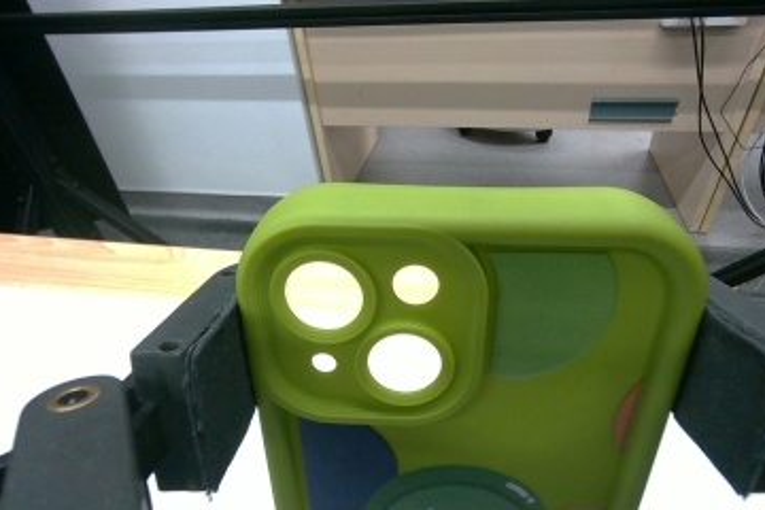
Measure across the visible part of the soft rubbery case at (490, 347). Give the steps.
Real size ≈ 7.5 cm
Edges: (247, 347), (689, 347)
Apparent size = 689 − 247 = 442 px
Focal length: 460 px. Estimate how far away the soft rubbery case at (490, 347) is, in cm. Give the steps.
Distance = focal length × real size / apparent size = 460 × 7.5 / 442 = 7.8 cm
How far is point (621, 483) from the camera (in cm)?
8.7
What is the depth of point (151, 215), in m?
1.664
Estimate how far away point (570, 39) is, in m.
1.141
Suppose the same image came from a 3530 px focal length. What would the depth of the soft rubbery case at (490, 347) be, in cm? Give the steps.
Distance = focal length × real size / apparent size = 3530 × 7.5 / 442 = 59.9 cm
